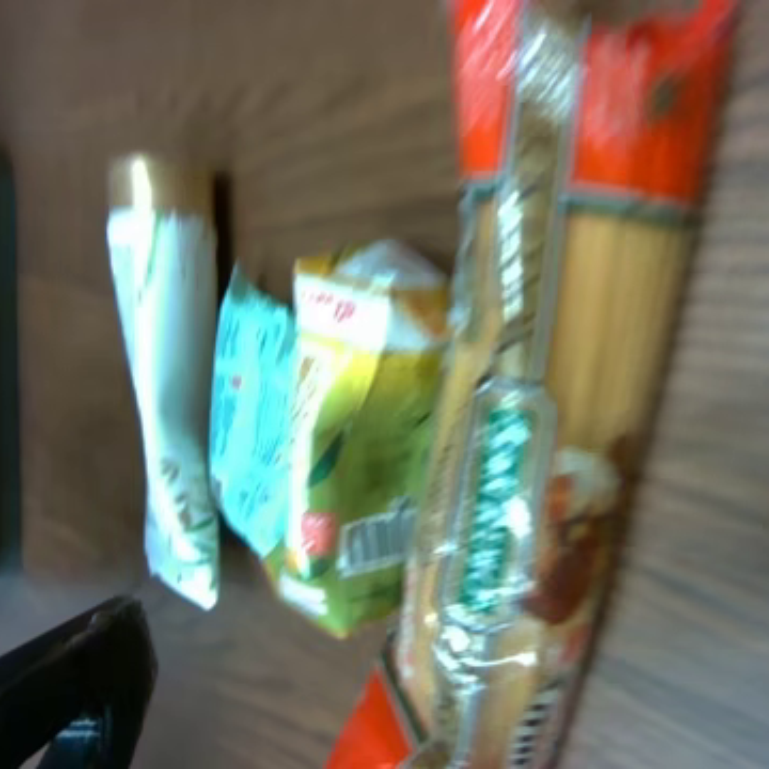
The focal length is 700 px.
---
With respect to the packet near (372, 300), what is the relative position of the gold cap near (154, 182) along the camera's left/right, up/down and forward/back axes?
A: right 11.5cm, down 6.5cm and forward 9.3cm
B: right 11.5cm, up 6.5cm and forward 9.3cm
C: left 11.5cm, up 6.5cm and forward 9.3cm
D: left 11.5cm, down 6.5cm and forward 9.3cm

C

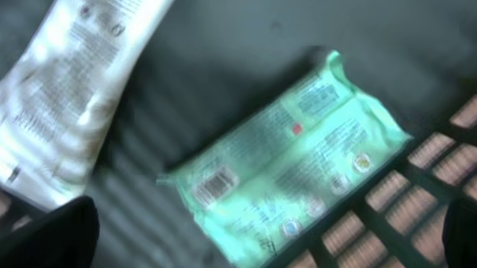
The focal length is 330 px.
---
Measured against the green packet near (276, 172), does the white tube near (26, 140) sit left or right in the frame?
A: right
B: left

B

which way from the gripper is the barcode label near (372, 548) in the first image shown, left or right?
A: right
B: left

B

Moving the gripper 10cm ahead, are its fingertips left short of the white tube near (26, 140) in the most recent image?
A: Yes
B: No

B

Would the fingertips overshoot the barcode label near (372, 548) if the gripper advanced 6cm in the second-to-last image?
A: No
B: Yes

A

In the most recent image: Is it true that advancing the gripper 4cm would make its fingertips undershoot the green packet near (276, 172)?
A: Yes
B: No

A

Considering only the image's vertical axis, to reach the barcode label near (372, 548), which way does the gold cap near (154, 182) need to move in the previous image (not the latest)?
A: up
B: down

B

